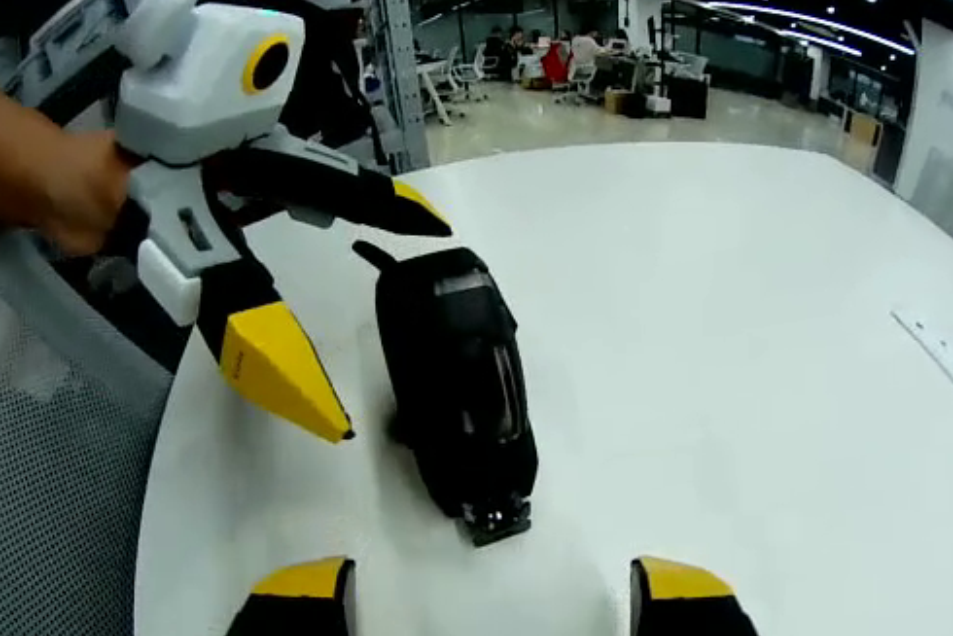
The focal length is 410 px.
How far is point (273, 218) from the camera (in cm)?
43.5
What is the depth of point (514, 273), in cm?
29.0
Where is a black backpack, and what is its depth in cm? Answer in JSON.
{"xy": [461, 380], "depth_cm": 13.2}
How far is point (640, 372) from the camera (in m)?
0.215
